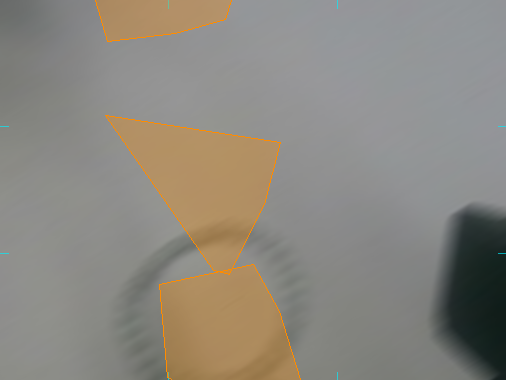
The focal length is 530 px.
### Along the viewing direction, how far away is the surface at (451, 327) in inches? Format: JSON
{"estimate_in": 4.1}

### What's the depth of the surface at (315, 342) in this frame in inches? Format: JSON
{"estimate_in": 7.4}

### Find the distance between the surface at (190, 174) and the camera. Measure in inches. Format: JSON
{"estimate_in": 8.8}

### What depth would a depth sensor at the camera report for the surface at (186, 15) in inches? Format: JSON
{"estimate_in": 11.0}

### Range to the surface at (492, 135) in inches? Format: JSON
{"estimate_in": 9.6}

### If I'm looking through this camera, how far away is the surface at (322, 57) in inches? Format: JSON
{"estimate_in": 10.5}

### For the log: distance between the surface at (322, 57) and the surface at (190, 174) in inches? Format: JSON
{"estimate_in": 3.7}

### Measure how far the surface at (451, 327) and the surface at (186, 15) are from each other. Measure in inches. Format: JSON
{"estimate_in": 8.8}

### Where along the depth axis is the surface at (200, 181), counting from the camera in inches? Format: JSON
{"estimate_in": 8.7}

